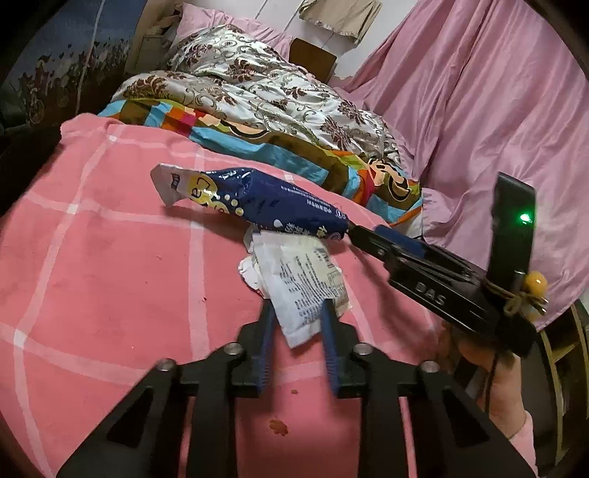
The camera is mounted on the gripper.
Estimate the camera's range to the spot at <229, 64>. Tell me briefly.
Looking through the camera, the spot at <229, 64> is about 758 mm away.
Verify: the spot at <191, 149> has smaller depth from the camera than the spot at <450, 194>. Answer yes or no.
Yes.
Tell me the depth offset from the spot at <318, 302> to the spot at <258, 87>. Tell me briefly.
The difference in camera distance, the spot at <258, 87> minus the spot at <318, 302>, is 639 mm.
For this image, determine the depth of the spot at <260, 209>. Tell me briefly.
The estimated depth of the spot at <260, 209> from the camera is 146 mm.
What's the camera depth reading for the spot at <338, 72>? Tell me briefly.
Along the camera's viewing axis, the spot at <338, 72> is 1913 mm out.
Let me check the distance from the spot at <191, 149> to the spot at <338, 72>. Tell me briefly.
The estimated distance from the spot at <338, 72> to the spot at <191, 149> is 2577 mm.
